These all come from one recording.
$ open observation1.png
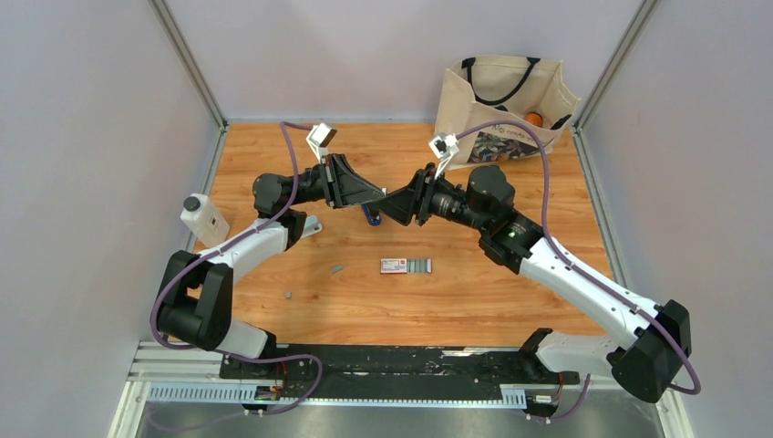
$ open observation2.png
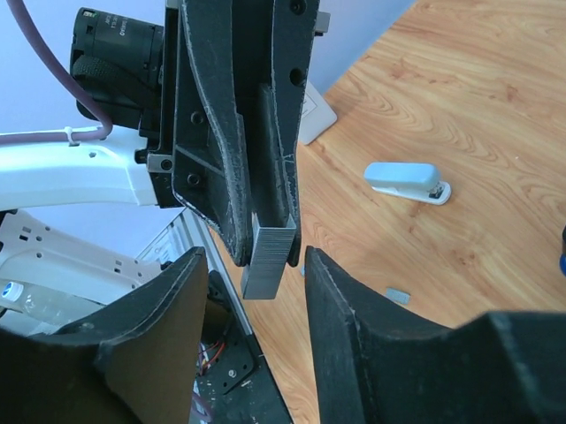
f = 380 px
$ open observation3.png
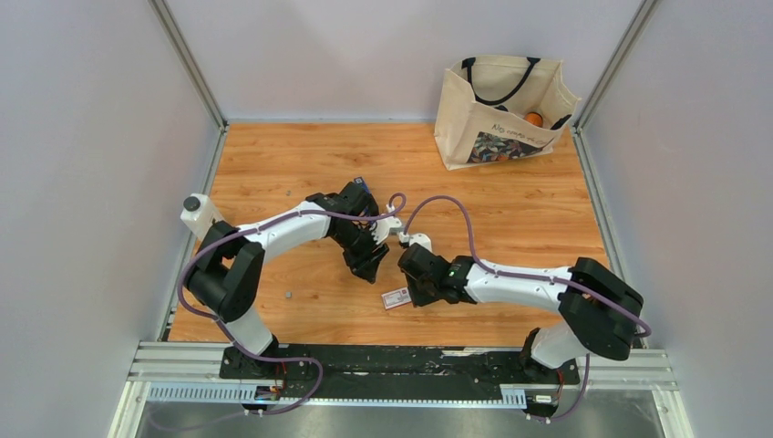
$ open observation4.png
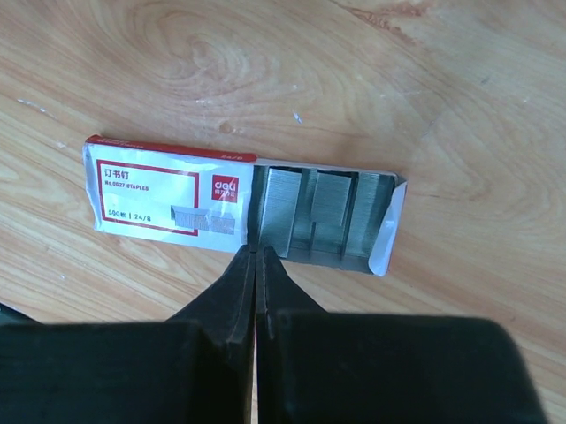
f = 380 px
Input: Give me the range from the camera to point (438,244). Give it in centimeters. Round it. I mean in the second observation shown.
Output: 45
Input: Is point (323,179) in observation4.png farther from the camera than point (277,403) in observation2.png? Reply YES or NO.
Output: NO.
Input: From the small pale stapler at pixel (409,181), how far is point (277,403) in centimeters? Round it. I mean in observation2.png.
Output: 32
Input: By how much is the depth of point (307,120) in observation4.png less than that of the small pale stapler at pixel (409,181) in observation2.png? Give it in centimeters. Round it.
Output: 32
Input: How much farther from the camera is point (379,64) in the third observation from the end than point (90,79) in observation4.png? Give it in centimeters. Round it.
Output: 52
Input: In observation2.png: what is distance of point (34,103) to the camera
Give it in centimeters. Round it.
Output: 58
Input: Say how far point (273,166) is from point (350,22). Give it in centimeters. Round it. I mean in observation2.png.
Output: 68
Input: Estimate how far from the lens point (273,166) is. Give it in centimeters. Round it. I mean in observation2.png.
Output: 14
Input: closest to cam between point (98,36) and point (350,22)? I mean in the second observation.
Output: point (98,36)
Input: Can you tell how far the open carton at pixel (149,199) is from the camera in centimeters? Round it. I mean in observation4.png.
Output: 15
